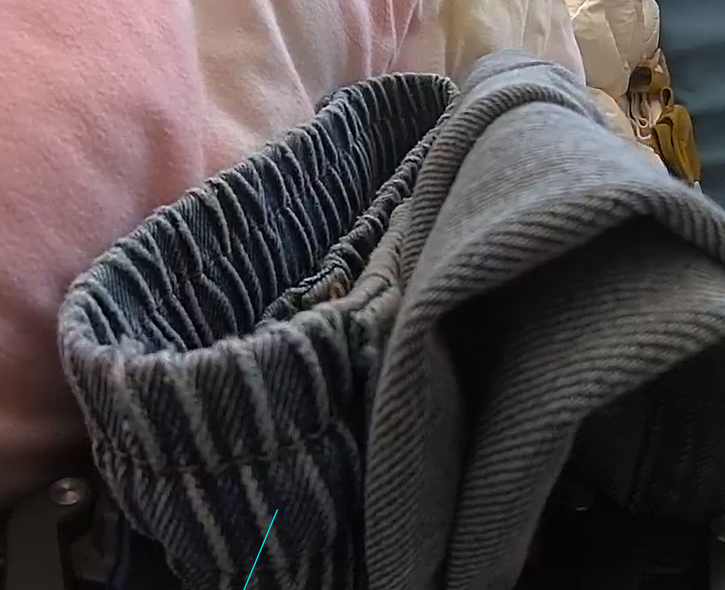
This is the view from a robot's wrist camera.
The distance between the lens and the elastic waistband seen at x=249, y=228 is 0.099 m.
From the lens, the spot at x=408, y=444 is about 0.062 m away.
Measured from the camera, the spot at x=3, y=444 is 0.068 m away.
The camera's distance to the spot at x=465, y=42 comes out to 0.206 m.
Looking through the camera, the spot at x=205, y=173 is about 0.098 m away.
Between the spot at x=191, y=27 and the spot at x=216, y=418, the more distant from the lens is the spot at x=191, y=27.
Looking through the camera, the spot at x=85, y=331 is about 0.069 m away.
